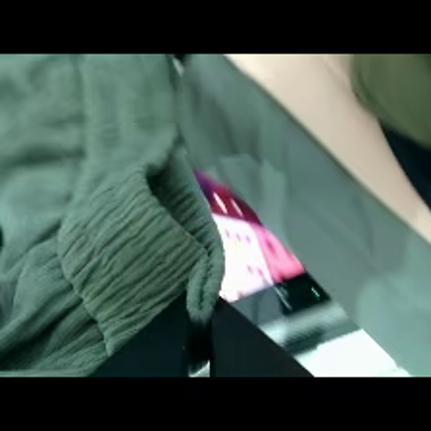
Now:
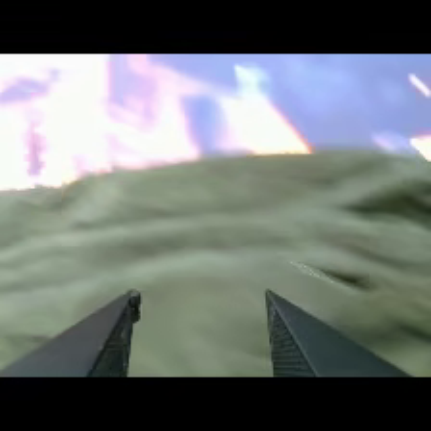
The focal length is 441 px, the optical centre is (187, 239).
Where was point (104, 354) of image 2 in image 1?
on the gripper
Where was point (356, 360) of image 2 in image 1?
on the gripper
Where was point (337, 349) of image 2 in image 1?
on the gripper
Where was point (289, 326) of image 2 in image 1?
on the gripper
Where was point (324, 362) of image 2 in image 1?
on the gripper
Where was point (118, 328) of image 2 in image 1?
on the gripper
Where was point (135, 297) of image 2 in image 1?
on the gripper
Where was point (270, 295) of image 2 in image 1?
on the gripper
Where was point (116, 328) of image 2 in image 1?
on the gripper
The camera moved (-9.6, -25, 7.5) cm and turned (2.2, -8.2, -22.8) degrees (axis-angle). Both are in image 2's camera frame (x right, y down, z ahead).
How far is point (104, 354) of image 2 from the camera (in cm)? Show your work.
In image 1: it moves with the camera, so can't triangulate
Estimated depth ≈ 12.7 cm
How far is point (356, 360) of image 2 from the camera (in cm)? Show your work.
In image 1: it moves with the camera, so can't triangulate
Estimated depth ≈ 10.2 cm
